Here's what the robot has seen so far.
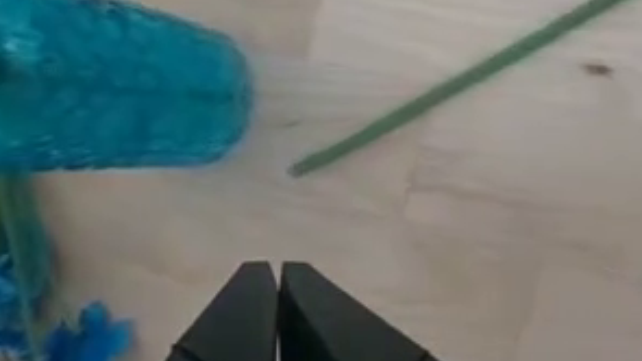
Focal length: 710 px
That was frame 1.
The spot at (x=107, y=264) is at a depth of 11 inches.
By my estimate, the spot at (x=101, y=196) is 11 inches from the camera.
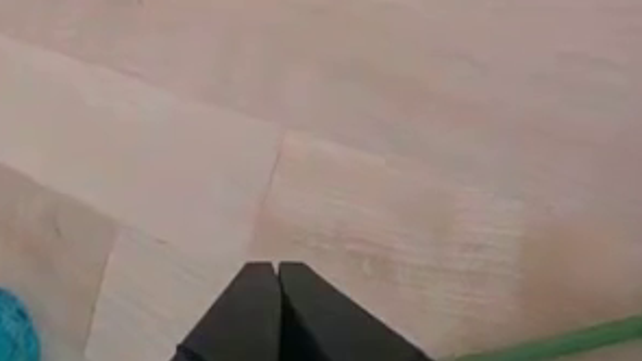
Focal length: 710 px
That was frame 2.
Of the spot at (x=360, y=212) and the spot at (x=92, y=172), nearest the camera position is the spot at (x=360, y=212).
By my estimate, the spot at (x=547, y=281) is 6 inches from the camera.
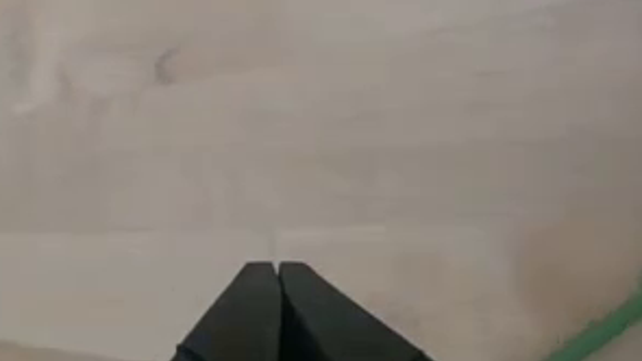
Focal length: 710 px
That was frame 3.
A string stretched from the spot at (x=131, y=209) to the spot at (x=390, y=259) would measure 4 inches.
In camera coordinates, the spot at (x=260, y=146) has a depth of 8 inches.
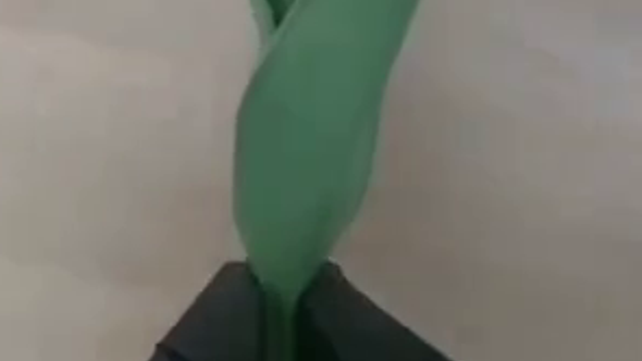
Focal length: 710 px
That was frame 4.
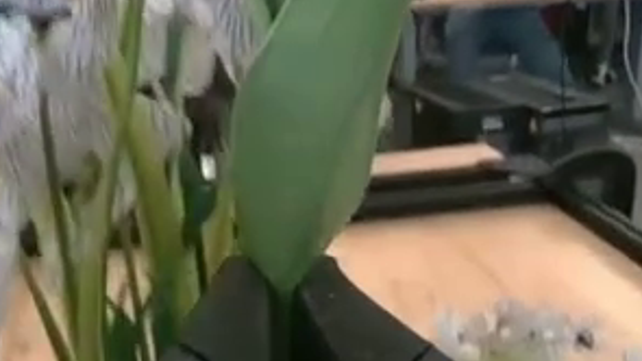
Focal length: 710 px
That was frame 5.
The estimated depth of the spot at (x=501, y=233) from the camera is 26 inches.
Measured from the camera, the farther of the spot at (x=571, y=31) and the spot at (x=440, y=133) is the spot at (x=571, y=31).
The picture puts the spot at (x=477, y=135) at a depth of 89 inches.
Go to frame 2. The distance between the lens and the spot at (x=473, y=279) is 7 inches.
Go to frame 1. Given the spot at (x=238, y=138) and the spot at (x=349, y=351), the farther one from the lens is the spot at (x=238, y=138).
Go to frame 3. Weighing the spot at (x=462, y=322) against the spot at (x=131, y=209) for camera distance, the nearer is the spot at (x=462, y=322).
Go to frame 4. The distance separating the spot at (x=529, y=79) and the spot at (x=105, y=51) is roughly 3 inches.
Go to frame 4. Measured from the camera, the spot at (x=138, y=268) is 5 inches away.
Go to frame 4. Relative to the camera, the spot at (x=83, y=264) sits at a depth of 5 inches.
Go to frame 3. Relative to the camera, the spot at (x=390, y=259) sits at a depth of 7 inches.
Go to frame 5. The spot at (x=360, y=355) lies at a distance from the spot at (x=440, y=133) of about 89 inches.
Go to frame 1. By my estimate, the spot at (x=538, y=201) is 9 inches from the camera.
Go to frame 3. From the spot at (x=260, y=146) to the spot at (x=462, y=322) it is 3 inches.
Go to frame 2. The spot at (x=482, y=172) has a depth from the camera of 7 inches.
